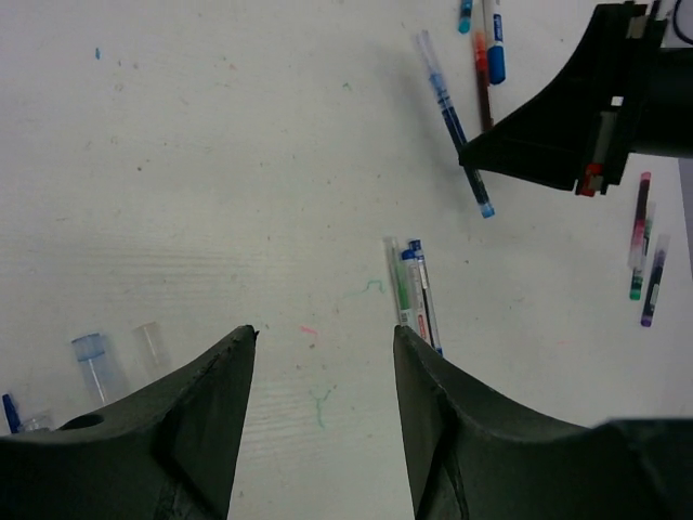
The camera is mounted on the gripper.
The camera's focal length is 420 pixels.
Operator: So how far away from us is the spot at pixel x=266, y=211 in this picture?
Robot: 264 mm
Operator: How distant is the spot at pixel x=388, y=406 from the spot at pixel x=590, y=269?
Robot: 299 mm
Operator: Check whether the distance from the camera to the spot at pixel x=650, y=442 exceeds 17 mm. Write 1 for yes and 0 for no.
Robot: 1
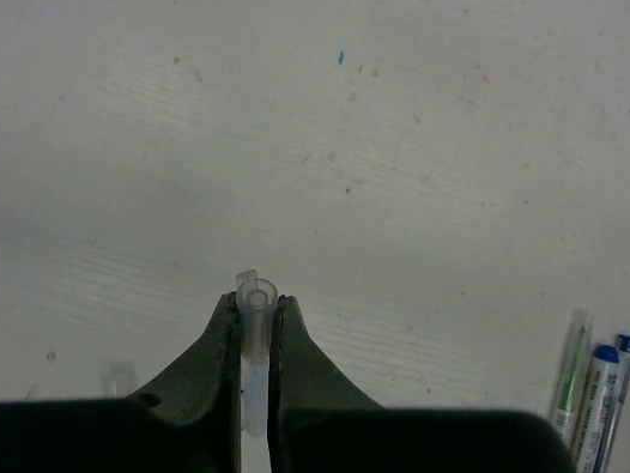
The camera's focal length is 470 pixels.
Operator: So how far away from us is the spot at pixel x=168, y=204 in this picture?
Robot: 219 mm
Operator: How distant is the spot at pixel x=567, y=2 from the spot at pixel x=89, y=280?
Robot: 273 mm
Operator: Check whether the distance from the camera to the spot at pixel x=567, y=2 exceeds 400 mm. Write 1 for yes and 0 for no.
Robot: 0
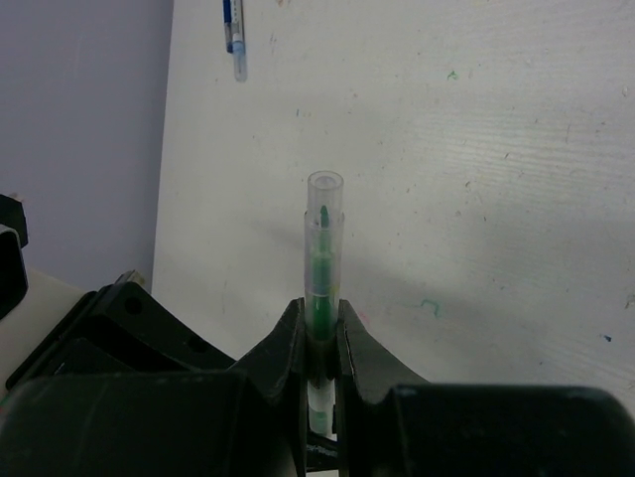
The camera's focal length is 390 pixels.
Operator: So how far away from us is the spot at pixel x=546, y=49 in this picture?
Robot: 201 mm
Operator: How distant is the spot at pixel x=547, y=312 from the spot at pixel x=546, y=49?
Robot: 137 mm
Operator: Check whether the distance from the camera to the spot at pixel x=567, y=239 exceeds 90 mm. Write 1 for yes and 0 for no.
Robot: 1
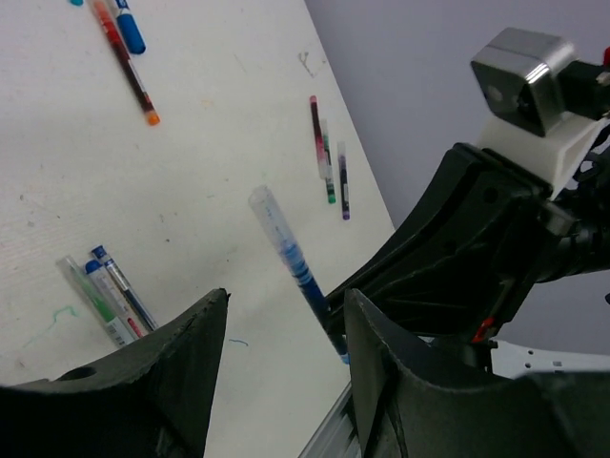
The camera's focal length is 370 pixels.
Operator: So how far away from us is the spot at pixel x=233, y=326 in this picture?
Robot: 350 mm
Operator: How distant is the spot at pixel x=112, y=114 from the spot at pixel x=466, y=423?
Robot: 345 mm
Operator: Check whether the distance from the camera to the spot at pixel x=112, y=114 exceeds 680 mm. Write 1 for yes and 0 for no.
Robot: 0
